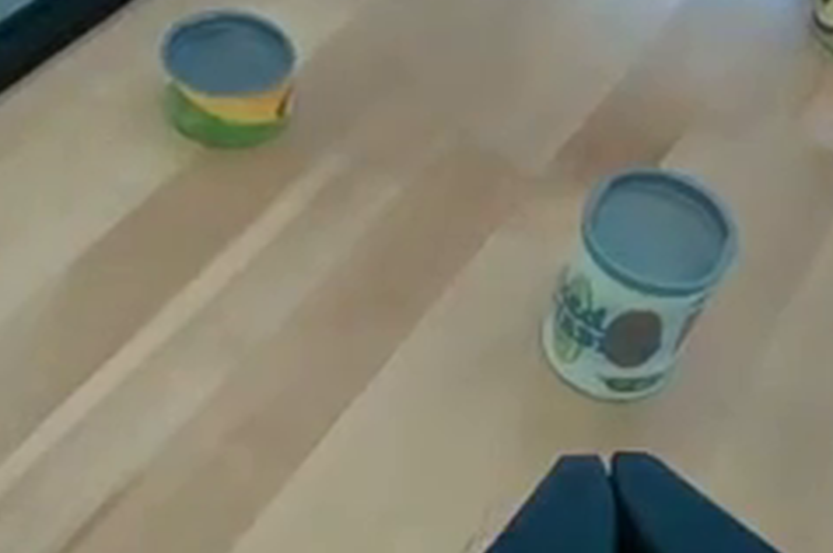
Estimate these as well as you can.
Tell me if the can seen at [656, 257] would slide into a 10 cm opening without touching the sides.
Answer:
Yes
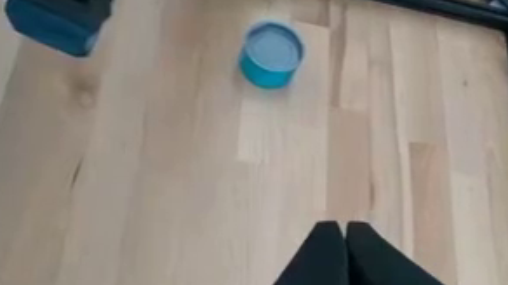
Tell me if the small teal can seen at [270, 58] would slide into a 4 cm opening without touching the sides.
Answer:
No
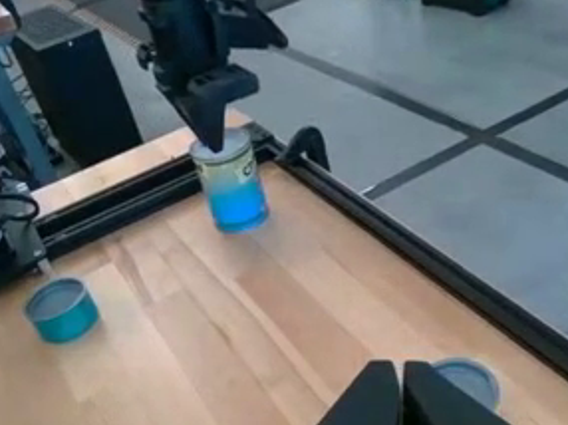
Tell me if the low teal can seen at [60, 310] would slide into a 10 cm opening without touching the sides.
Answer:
Yes
